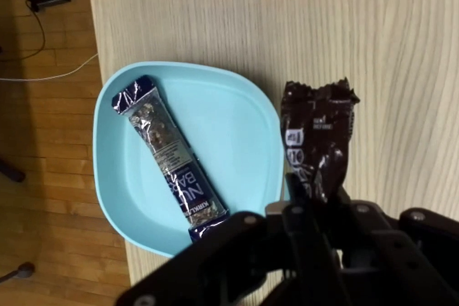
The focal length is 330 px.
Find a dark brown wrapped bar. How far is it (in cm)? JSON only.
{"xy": [318, 132], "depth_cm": 13.5}
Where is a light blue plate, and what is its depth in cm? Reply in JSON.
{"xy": [225, 132], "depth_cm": 31.5}
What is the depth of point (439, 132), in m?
0.27
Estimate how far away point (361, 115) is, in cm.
28.4
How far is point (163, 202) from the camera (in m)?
0.35
